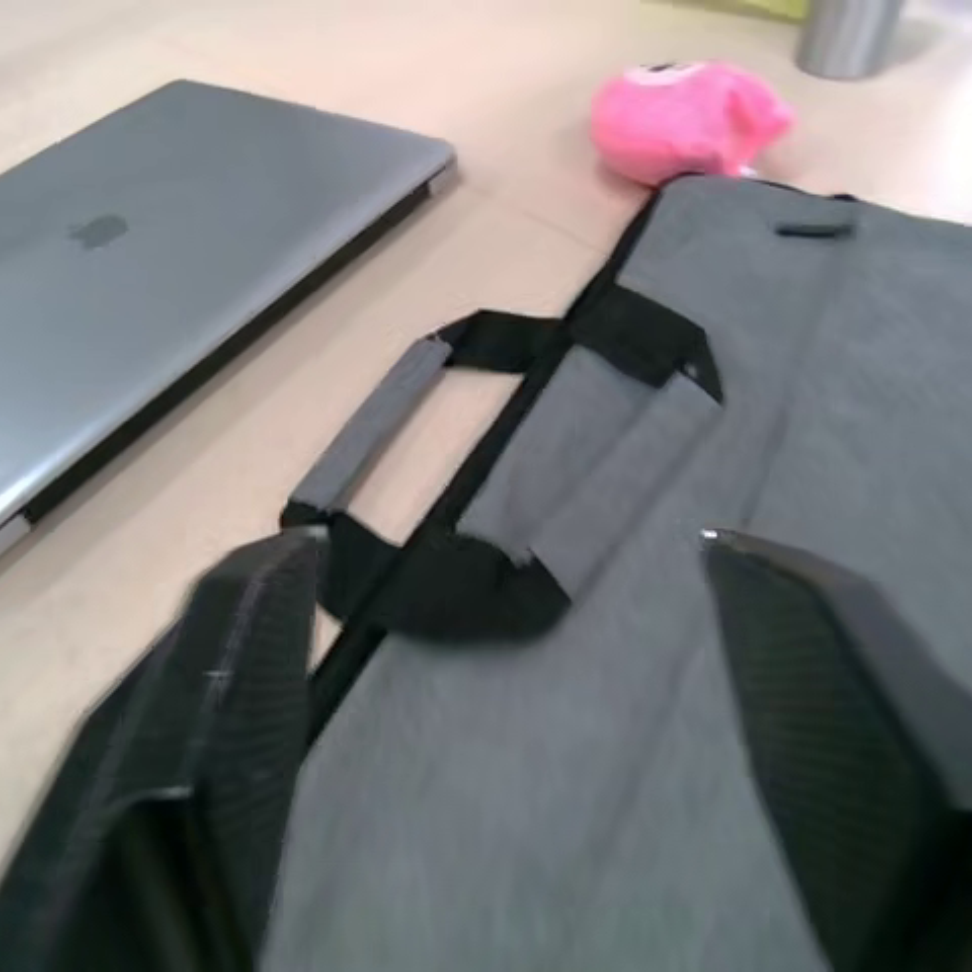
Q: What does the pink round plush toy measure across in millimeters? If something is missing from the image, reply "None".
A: 52
